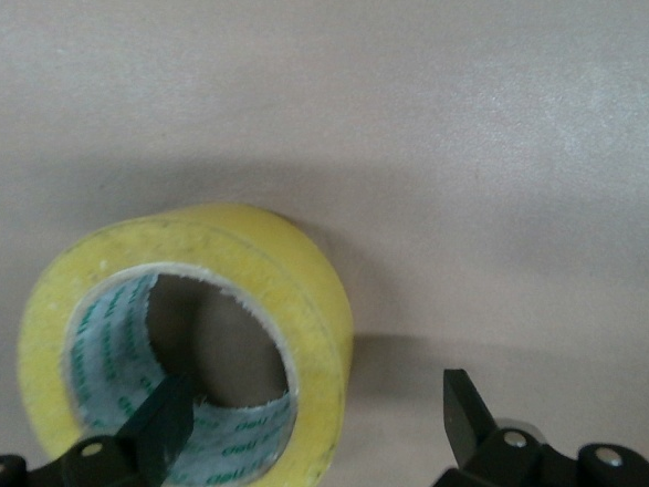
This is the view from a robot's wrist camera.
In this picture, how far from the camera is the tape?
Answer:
144mm
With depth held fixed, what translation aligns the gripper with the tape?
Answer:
Left by 77mm / up by 13mm
